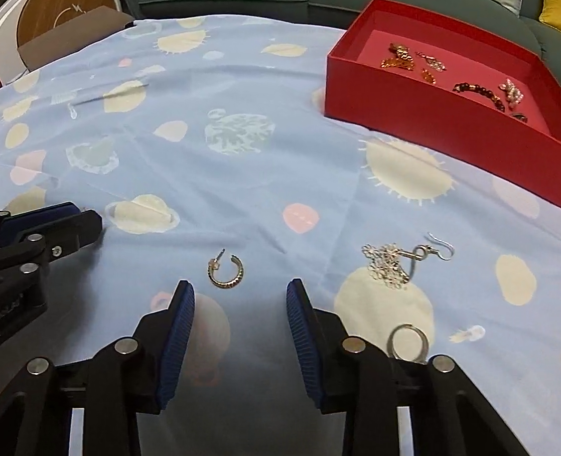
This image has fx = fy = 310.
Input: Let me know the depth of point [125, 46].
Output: 0.32 m
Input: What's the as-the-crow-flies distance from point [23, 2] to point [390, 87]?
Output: 1.13 m
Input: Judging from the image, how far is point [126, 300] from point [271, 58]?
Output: 0.26 m
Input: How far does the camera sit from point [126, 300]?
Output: 0.14 m
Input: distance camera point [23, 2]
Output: 0.51 m
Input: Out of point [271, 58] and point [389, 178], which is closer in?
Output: Point [389, 178]
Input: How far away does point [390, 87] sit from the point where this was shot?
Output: 0.18 m
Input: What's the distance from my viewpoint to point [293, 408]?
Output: 0.11 m
